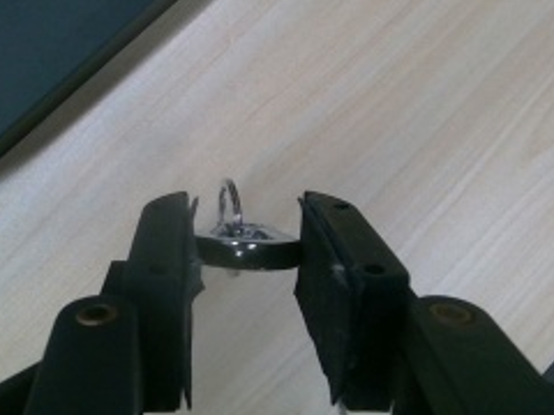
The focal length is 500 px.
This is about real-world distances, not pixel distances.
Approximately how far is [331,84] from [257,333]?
0.10 m

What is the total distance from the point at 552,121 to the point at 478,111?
0.04 meters

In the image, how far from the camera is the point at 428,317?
7.5cm

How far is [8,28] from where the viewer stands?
0.17 metres

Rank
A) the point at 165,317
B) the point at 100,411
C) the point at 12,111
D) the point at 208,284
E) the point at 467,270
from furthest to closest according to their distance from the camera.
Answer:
the point at 467,270, the point at 208,284, the point at 12,111, the point at 165,317, the point at 100,411

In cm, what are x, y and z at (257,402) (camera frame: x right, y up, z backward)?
(-0.8, -7.7, -20.0)

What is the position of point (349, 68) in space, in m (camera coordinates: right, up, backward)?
(0.028, 0.055, -0.205)

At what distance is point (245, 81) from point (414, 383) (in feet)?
0.46

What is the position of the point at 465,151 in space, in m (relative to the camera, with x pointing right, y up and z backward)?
(0.077, 0.024, -0.222)

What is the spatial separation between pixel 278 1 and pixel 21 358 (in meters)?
0.17

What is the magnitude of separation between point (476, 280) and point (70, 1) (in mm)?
197

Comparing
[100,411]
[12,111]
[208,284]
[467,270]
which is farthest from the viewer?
[467,270]

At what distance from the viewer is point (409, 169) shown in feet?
0.70

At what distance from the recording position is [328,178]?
0.671ft

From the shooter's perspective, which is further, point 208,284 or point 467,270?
point 467,270

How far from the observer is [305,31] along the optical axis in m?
0.20

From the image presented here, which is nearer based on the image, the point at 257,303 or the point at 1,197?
the point at 1,197

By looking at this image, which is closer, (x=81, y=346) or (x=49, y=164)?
(x=81, y=346)

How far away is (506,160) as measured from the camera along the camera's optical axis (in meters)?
0.23

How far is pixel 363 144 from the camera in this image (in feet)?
0.68

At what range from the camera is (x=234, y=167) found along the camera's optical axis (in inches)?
7.59

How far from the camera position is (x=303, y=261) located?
10.5 centimetres

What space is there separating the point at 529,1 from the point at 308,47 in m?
0.10
